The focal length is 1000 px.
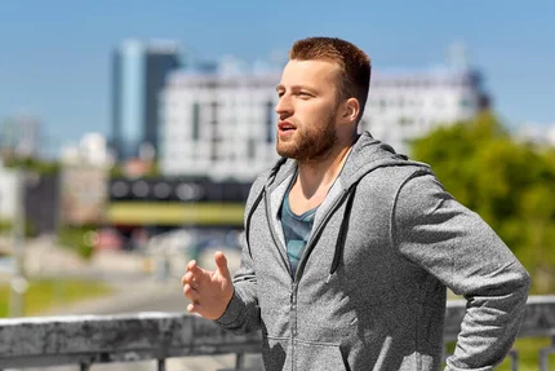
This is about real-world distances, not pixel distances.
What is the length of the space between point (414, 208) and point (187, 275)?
70cm

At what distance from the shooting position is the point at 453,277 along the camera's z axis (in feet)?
8.67

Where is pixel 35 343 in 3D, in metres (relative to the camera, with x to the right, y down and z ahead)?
(-0.84, 0.54, 3.44)

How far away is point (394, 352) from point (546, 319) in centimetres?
200

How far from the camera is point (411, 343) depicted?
9.02ft

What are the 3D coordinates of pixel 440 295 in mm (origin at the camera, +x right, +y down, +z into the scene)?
(459, 309, 2829)

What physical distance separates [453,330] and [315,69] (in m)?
1.80

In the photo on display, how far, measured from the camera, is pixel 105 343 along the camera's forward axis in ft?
11.7

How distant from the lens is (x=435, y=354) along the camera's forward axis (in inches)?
110

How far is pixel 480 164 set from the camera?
42.5 metres

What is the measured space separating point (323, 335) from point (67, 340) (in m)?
1.15

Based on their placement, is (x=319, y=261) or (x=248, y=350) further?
(x=248, y=350)

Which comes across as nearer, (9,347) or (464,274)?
(464,274)

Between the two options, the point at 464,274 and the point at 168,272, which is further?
the point at 168,272

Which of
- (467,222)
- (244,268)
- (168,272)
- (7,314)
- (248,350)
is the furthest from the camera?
(168,272)

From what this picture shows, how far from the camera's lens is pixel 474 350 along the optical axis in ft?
8.55

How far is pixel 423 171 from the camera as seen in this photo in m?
2.72

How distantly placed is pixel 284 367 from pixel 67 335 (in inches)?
39.3

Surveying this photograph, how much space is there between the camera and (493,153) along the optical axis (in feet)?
136

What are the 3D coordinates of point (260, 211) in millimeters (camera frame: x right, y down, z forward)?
(-52, 77, 2997)

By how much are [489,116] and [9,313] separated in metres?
28.9

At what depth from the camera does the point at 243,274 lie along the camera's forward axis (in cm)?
313

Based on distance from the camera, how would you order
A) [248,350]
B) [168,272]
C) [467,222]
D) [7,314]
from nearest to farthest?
[467,222]
[248,350]
[7,314]
[168,272]
